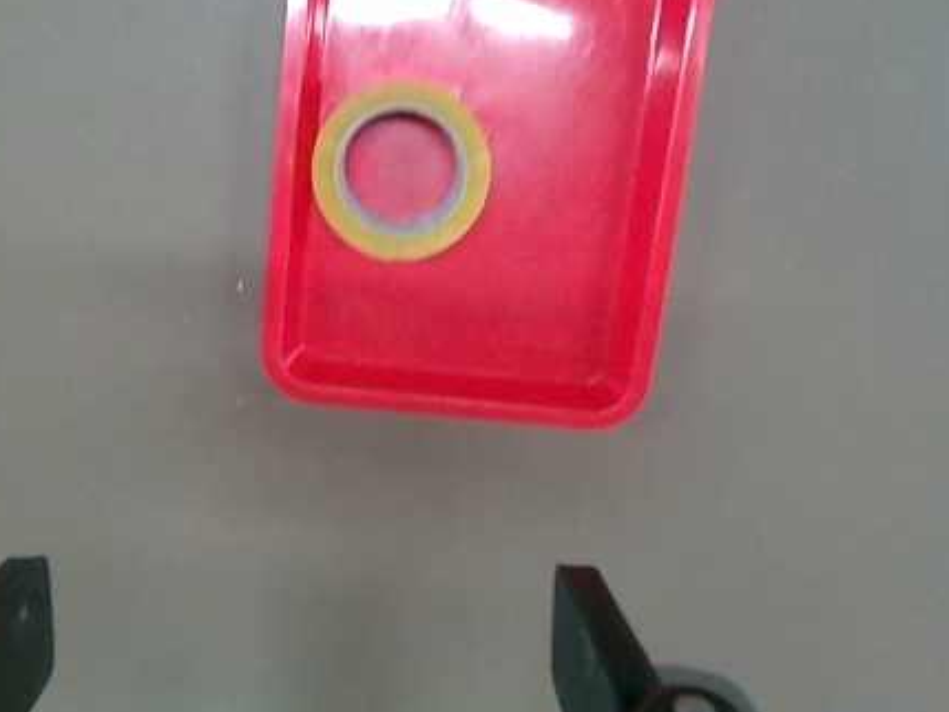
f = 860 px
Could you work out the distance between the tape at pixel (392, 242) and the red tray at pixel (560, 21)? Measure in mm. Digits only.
184
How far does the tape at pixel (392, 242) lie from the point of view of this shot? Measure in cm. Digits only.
53.8
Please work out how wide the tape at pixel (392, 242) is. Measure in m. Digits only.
0.111
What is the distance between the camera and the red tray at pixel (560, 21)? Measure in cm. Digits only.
55.9
